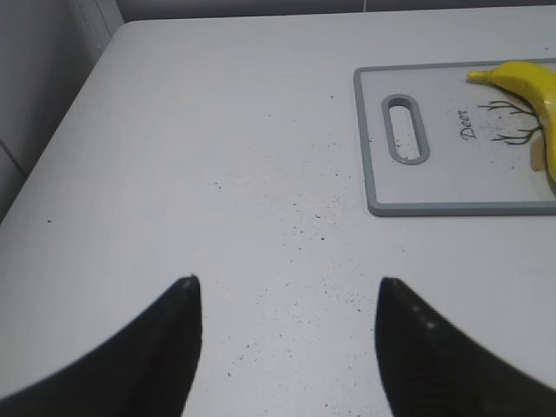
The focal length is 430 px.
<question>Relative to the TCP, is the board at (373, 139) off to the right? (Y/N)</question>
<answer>Y</answer>
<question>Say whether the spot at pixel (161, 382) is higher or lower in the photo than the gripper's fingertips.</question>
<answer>The spot at pixel (161, 382) is lower in the photo.</answer>
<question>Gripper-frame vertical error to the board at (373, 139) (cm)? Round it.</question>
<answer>Move 3 cm down.</answer>
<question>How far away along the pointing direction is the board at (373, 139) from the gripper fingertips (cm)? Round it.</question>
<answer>That'd be 35 cm.</answer>
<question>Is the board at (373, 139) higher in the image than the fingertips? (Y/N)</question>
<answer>Y.</answer>
